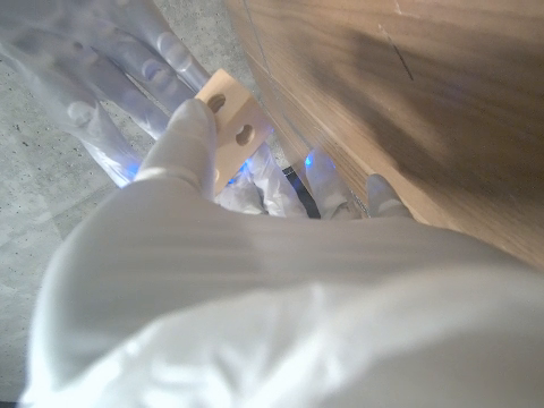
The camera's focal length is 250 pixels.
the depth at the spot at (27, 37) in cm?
16
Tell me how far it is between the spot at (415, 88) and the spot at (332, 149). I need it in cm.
20
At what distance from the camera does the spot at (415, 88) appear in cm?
14
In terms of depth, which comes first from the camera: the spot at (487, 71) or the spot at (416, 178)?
spot at (487, 71)
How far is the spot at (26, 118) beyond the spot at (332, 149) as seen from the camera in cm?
26
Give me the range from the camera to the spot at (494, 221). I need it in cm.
13
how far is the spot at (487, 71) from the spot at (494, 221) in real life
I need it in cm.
7
